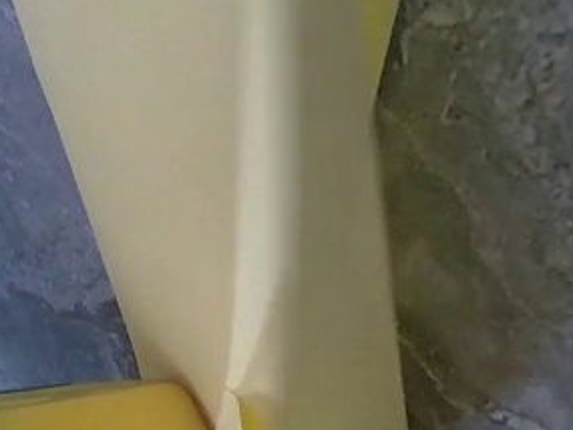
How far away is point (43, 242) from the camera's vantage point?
0.164 meters

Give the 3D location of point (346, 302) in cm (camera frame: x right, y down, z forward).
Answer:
(0.7, 1.0, 8.9)

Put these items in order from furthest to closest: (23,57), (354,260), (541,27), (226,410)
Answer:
(23,57), (226,410), (354,260), (541,27)

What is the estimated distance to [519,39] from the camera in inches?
2.66

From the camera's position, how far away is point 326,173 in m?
0.084

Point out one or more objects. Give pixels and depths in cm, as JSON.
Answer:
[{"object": "paper sheet", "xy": [177, 69], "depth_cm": 9.7}]

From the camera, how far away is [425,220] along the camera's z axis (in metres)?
0.083

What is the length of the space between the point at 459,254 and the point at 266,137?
0.024 meters

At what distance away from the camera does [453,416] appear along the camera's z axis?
0.091 metres

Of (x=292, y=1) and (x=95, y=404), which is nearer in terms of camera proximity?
(x=292, y=1)

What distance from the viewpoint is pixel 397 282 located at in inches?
3.53

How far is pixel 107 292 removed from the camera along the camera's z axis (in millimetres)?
150

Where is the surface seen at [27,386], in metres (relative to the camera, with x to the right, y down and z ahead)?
(-0.070, 0.046, 0.210)

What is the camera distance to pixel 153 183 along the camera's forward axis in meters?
0.112

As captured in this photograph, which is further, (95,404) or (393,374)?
(95,404)

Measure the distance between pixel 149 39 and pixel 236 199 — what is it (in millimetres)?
23
